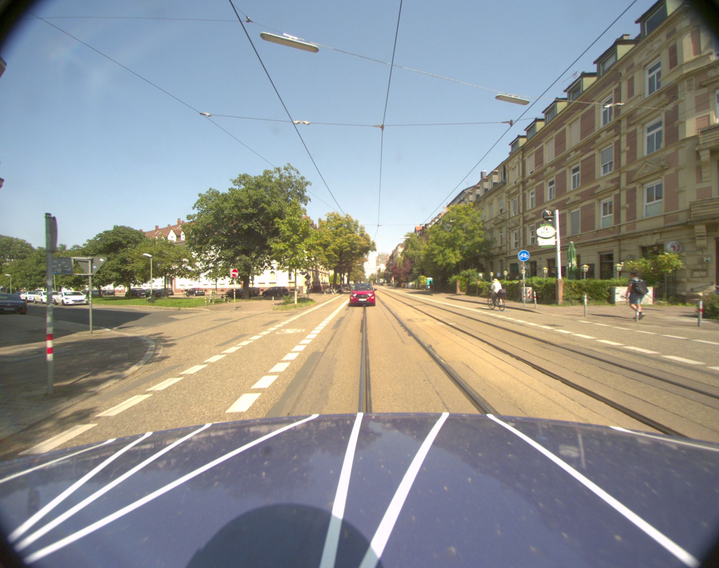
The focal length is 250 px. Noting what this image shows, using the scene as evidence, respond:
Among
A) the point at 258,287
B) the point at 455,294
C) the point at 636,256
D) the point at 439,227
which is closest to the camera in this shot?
the point at 636,256

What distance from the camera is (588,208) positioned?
19015mm

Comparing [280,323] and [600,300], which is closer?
[280,323]

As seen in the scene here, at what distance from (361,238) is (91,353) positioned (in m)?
30.1

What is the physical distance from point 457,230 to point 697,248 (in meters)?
18.5

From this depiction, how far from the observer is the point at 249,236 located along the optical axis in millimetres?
22589

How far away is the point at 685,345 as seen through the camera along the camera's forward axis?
21.0ft

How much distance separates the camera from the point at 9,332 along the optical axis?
975 centimetres

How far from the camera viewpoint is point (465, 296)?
25419mm

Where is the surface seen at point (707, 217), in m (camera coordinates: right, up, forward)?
(16.46, 3.28, 11.99)

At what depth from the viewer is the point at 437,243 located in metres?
32.4

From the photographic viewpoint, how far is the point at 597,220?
18.3 meters

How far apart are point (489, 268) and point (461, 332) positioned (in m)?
30.0

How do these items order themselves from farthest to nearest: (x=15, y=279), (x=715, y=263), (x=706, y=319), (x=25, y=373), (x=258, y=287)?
(x=15, y=279)
(x=258, y=287)
(x=715, y=263)
(x=706, y=319)
(x=25, y=373)

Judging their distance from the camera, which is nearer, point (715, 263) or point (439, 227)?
point (715, 263)

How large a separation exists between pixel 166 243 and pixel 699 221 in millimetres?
40517

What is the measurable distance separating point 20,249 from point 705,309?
11004 centimetres

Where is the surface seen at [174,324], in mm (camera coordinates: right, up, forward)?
(-8841, -1784, 11984)

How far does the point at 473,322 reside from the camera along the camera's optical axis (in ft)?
33.5

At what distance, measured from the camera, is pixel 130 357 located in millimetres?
6609

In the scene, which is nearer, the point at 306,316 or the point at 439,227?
the point at 306,316

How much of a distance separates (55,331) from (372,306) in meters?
15.4

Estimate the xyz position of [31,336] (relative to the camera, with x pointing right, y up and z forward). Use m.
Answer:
(-11.79, -1.76, 9.05)
